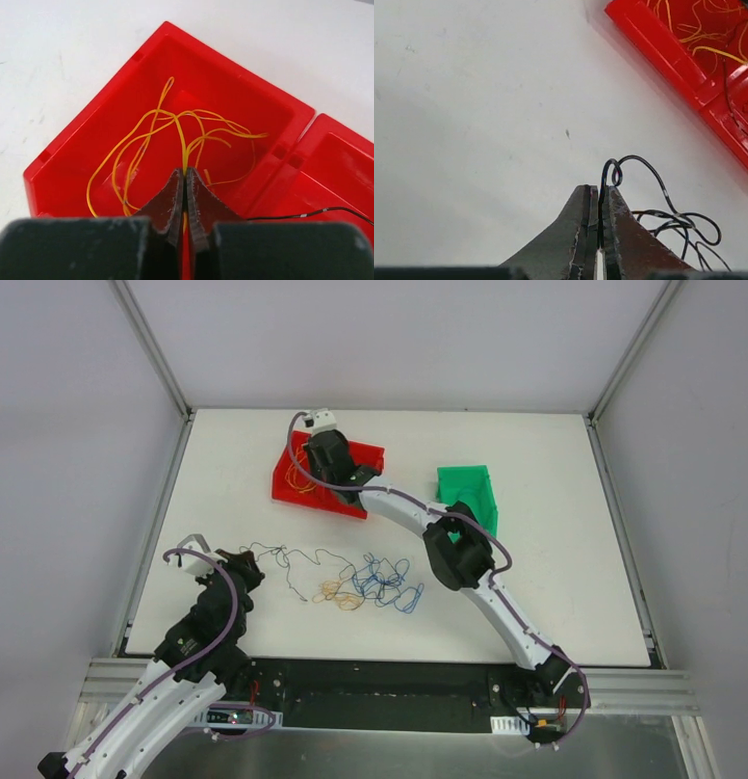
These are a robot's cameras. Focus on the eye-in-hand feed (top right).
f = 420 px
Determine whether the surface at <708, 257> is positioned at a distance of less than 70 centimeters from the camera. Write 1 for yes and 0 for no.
1

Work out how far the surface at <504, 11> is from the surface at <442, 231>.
About 174 millimeters.

